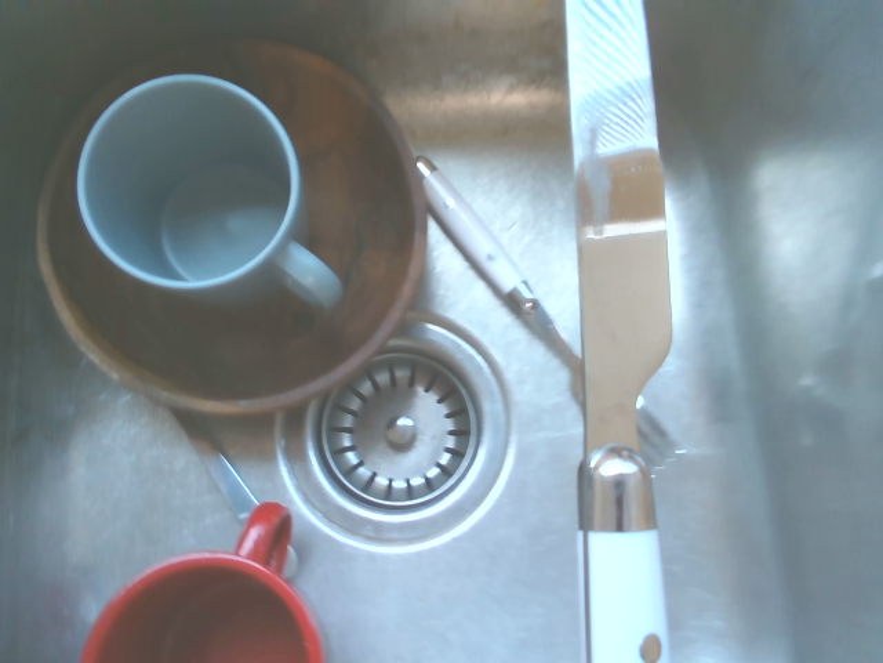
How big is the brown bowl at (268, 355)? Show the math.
True size ≈ 16.8 cm
Opposite edges: (42, 269), (422, 190)
Apparent size = √((422 − 42)² + (269 − 190)²) = 388 px
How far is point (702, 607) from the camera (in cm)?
39.8
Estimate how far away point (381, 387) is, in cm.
42.2
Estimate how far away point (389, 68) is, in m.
0.434
